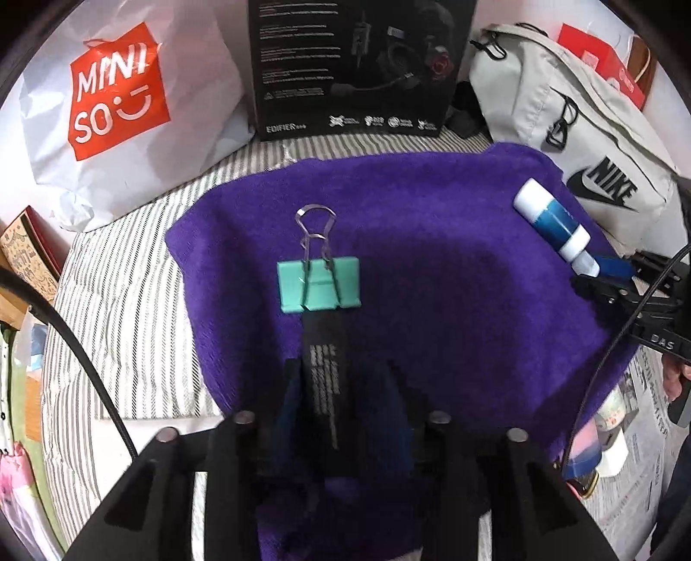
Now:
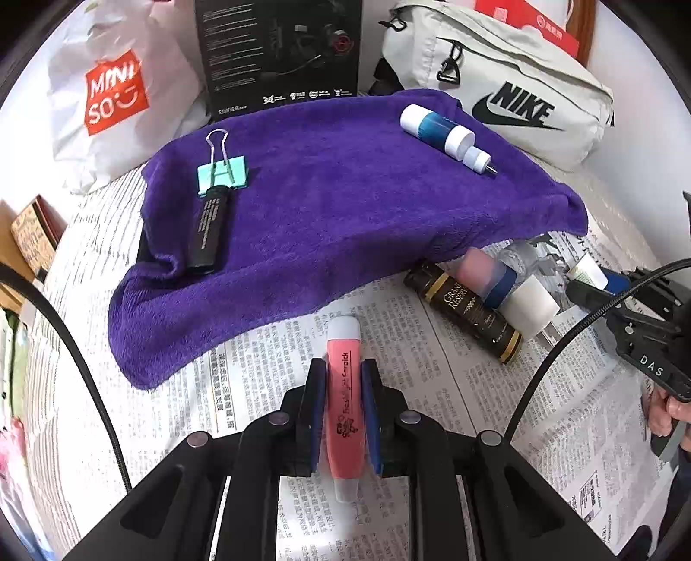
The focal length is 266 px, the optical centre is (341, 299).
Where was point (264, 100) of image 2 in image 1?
[331, 121]
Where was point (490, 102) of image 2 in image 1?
[587, 175]
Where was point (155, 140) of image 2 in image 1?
[178, 169]
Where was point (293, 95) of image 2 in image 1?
[368, 120]
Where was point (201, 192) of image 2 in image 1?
[286, 309]
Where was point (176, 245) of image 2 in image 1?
hidden
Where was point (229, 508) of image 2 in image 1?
on the gripper
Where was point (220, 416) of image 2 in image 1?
out of view
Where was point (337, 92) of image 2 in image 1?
[421, 123]
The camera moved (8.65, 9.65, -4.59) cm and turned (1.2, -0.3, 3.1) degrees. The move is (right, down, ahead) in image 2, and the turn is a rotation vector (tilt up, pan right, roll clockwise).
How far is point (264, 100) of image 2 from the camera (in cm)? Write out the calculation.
In image 1: (331, 121)
Lens distortion: too large to triangulate
Estimated depth ≈ 27.7 cm
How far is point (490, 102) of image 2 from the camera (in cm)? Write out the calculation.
In image 1: (587, 175)
Lens distortion: too large to triangulate
Estimated depth ≈ 22.7 cm
